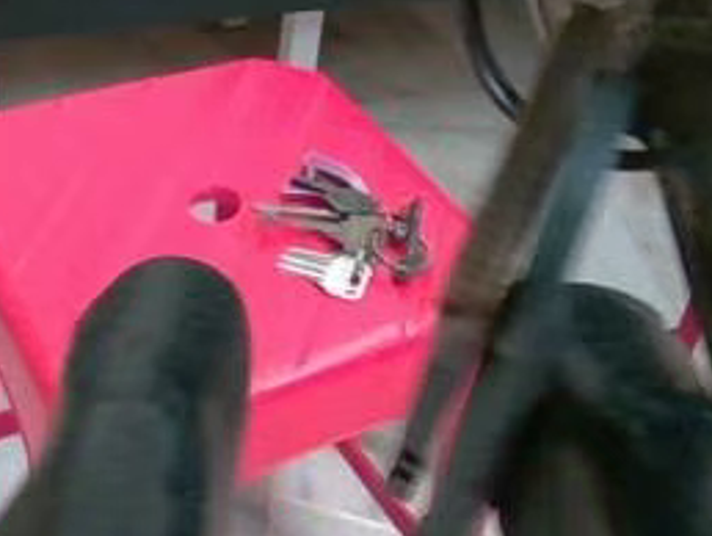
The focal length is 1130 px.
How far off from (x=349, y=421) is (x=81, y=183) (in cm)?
19.9

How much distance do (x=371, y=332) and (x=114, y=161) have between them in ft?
0.614

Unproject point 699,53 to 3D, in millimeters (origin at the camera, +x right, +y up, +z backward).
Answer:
(26, 16, -88)

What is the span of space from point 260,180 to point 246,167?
0.014m

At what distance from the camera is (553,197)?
0.277ft

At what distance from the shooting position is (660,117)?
0.091 meters

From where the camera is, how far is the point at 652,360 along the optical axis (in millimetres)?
89

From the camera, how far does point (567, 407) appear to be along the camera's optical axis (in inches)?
3.41

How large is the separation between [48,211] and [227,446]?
0.529 metres

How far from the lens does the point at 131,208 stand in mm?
596

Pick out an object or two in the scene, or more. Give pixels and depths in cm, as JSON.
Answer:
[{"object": "red stool", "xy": [125, 230], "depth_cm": 58.2}]

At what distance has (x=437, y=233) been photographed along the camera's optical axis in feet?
2.018

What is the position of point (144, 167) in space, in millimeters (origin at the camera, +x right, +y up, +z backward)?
(-120, 56, -625)

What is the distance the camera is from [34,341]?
520 mm

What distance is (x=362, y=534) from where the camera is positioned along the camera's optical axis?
39.06 inches
